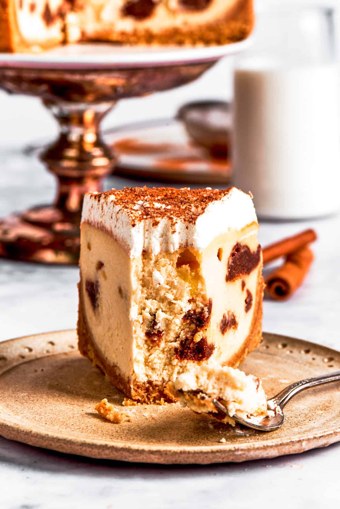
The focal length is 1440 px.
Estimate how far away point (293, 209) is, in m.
0.949
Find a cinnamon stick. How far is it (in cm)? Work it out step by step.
Position in the image: (288, 245)
Edge pixels: (263, 256), (315, 233)
Size in the image = √((315 − 263)² + (256 − 233)²) = 57 px
Actual size ≈ 3.2 cm
Depth = focal length × actual size ÷ size in the image = 1440 × 3.2 ÷ 57 = 80.8 cm
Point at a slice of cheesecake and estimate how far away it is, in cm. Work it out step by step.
Position in the image: (168, 283)
Edge pixels: (128, 395), (202, 188)
Size in the image = √((202 − 128)² + (395 − 188)²) = 220 px
Actual size ≈ 9.0 cm
Depth = focal length × actual size ÷ size in the image = 1440 × 9.0 ÷ 220 = 58.9 cm
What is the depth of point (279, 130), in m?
0.932
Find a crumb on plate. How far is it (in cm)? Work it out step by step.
Position in the image: (111, 412)
Edge pixels: (96, 404), (129, 421)
Size in the image = √((129 − 96)² + (421 − 404)²) = 37 px
Actual size ≈ 1.5 cm
Depth = focal length × actual size ÷ size in the image = 1440 × 1.5 ÷ 37 = 58.4 cm
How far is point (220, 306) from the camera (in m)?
0.596
